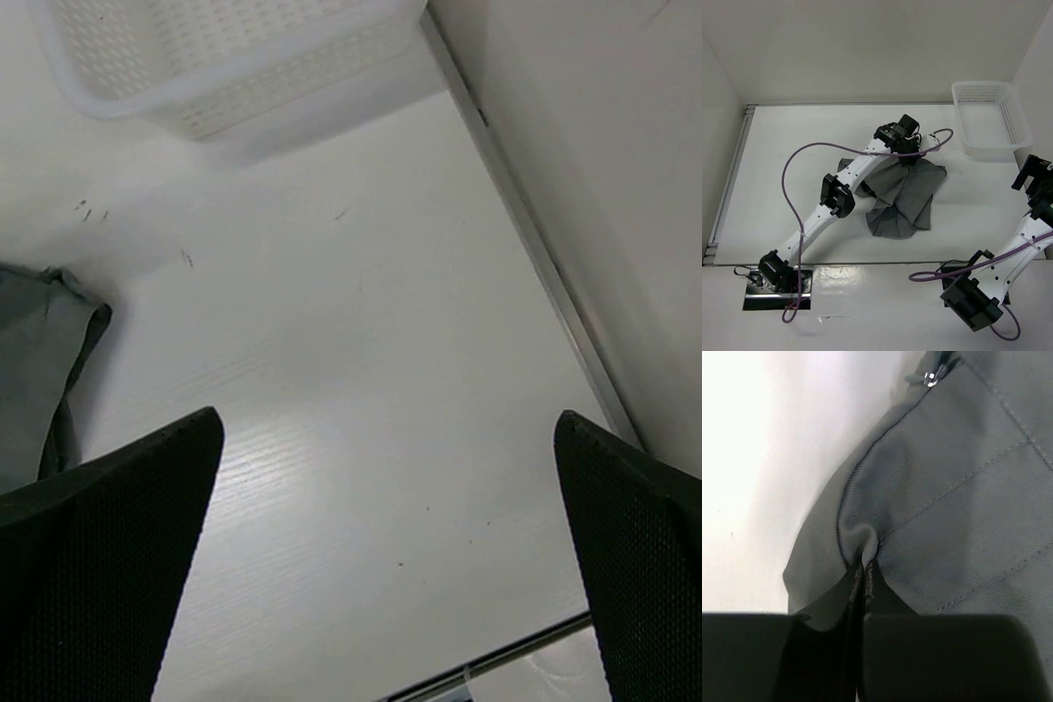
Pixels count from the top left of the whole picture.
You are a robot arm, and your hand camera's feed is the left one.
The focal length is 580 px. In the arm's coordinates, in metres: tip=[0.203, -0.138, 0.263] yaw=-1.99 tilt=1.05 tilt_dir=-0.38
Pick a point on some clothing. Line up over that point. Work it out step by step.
Clothing: at (2, 380)
Where the gripper would land: (422, 439)
Offset right in the image ≈ -0.305 m
Offset up in the image ≈ 0.039 m
Image right, in the arm's axes = (cos(yaw), sin(yaw)) = (cos(-1.99), sin(-1.99)) = (-0.407, -0.913)
Image up, in the arm's axes = (-sin(yaw), cos(yaw)) = (0.913, -0.407)
Move = offset right · image right + offset up · image up = -0.305 · (-0.407, -0.913) + 0.039 · (0.913, -0.407) = (0.160, 0.263) m
Target = tip + move = (0.203, -0.138) + (0.160, 0.263) = (0.363, 0.125) m
Distance to move = √(0.160² + 0.263²) = 0.308 m
Lined up already (within 0.02 m)? 0.308 ≥ 0.02, so no
